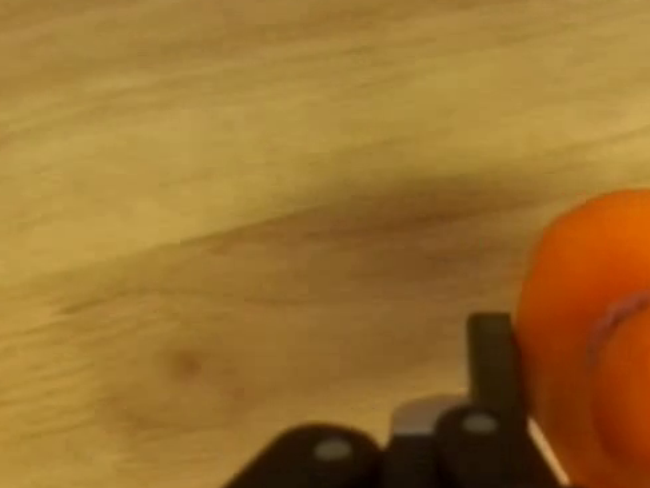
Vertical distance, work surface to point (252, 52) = 0.0 centimeters.
